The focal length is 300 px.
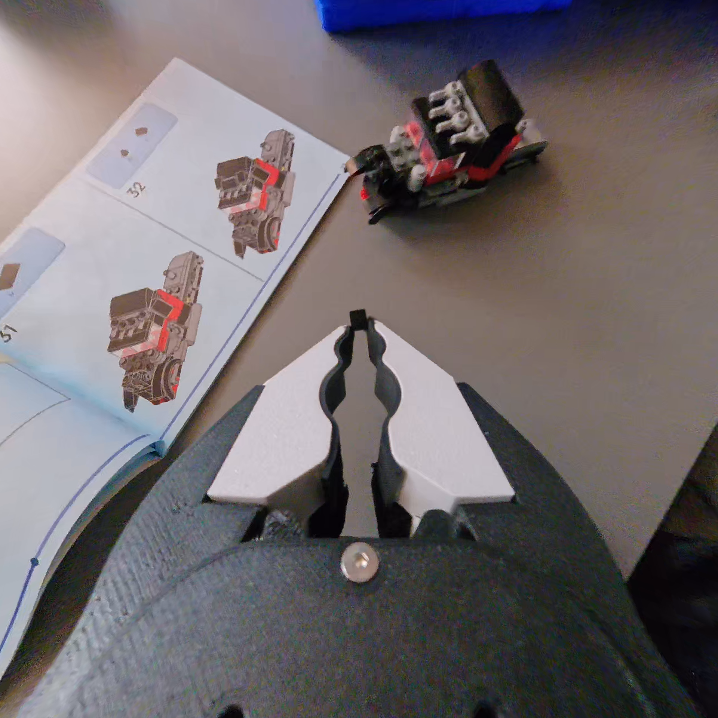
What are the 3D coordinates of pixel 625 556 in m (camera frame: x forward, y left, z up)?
(0.165, -0.146, -0.108)

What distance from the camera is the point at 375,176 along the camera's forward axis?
153 mm

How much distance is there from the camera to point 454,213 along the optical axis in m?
0.188

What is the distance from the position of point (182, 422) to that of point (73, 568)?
76mm

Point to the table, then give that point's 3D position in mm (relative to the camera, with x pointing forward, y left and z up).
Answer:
(544, 310), at (184, -113, 29)

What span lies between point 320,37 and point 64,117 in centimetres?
16.1

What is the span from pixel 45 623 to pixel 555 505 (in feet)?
0.675

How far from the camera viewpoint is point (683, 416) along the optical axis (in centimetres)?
18.3

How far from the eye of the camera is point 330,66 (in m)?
0.194

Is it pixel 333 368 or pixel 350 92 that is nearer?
pixel 333 368

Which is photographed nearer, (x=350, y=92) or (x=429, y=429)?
(x=429, y=429)

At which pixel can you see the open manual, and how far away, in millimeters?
(136,272), 158 millimeters

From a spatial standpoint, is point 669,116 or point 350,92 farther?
point 669,116

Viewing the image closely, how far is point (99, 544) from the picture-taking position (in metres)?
0.137

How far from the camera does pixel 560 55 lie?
0.719 ft

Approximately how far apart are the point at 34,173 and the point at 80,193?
0.026 metres

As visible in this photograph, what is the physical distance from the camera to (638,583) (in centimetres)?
18.4

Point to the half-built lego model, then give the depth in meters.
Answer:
(450,147), 0.142 meters

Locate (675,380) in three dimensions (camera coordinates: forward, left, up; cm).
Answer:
(18.7, -19.7, -1.3)

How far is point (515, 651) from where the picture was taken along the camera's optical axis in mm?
41
